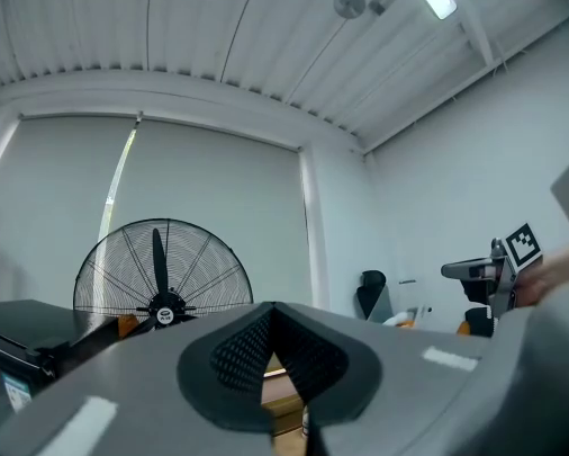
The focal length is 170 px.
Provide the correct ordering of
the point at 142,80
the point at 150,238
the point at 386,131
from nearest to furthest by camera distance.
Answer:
the point at 150,238 < the point at 142,80 < the point at 386,131

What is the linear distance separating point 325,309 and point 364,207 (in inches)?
48.44

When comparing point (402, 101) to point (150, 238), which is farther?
point (402, 101)

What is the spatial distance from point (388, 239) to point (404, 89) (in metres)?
1.751

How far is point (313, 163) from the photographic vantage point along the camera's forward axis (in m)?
1.717

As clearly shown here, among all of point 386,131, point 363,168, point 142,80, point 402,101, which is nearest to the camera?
point 142,80

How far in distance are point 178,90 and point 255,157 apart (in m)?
0.979

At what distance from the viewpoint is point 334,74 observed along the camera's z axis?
125.8 centimetres

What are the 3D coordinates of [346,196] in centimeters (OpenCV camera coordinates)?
(69.2, -34.3, 180.3)

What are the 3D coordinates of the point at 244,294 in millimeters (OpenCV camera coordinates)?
(-181, 310, 746)

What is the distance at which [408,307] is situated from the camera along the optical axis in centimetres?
150.0

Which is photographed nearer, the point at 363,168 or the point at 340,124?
the point at 340,124

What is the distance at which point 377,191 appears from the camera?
2.100 meters

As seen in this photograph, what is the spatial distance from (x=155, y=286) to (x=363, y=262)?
5.708 ft

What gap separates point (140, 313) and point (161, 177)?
106.6 cm

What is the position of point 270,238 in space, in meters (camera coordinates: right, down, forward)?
(-0.122, 0.090, 1.477)

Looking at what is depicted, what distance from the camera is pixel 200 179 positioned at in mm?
1284

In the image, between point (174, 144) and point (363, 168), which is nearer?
point (174, 144)

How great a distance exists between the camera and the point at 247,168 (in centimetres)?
152.6

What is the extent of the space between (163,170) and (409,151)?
103.61 inches

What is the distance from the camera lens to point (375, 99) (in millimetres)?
1515

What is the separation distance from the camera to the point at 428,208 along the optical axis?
154.4 centimetres

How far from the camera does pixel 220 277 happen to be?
711 millimetres
